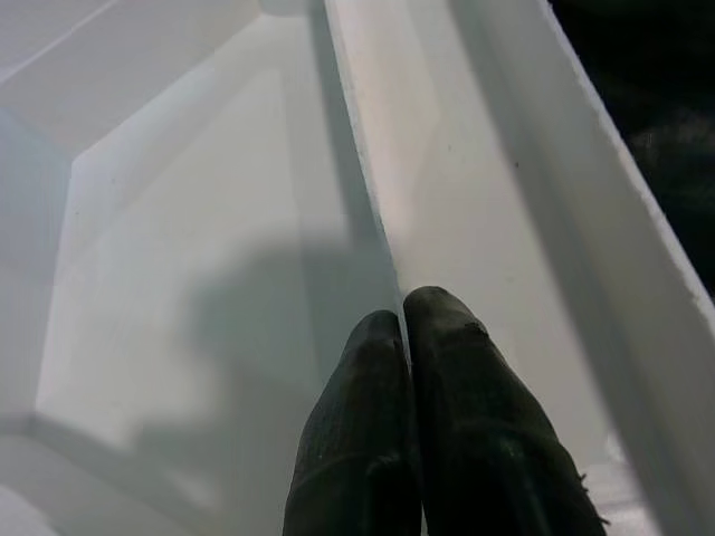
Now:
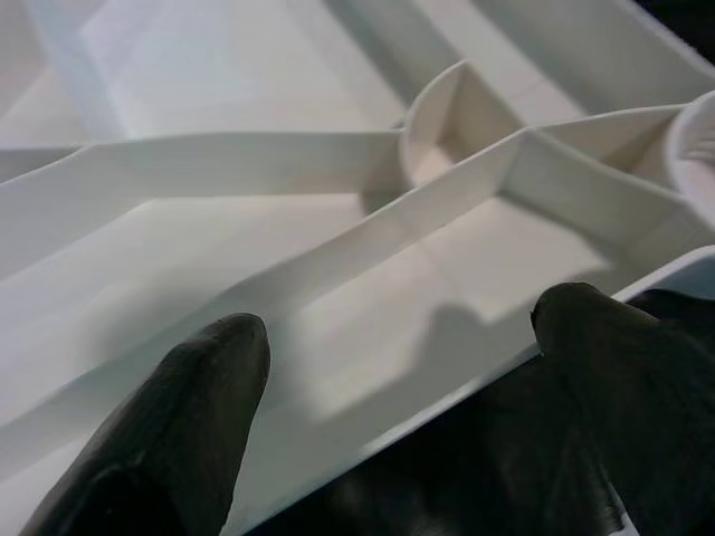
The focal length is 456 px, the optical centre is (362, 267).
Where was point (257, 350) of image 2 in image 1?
on the gripper
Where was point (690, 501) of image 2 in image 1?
on the gripper
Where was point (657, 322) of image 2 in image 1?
on the gripper
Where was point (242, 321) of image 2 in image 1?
on the gripper
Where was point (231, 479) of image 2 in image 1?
on the gripper
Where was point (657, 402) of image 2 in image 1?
on the gripper
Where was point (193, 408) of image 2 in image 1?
on the gripper
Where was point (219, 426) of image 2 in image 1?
on the gripper
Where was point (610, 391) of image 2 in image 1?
on the gripper
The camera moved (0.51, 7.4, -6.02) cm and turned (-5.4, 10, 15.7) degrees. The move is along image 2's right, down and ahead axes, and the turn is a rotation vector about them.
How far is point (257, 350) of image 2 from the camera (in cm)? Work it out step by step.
In image 1: it moves with the camera, so can't triangulate
Depth by eye ≈ 9.0 cm
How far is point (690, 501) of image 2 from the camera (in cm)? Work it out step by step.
In image 1: it moves with the camera, so can't triangulate
Depth by eye ≈ 5.8 cm
